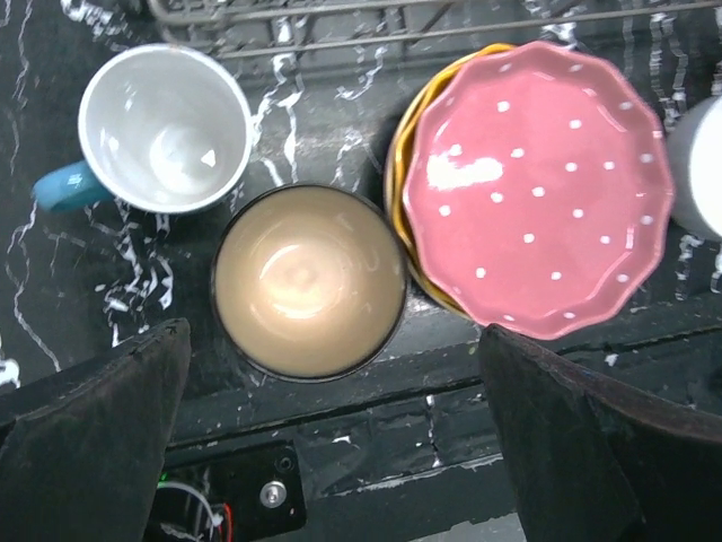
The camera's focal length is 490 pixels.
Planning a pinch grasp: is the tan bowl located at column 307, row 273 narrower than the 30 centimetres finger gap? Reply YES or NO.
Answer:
YES.
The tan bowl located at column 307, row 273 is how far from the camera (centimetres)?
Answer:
35.3
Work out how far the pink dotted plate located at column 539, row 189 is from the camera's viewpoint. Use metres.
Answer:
0.339
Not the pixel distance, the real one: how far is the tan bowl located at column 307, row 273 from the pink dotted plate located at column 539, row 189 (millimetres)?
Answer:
174
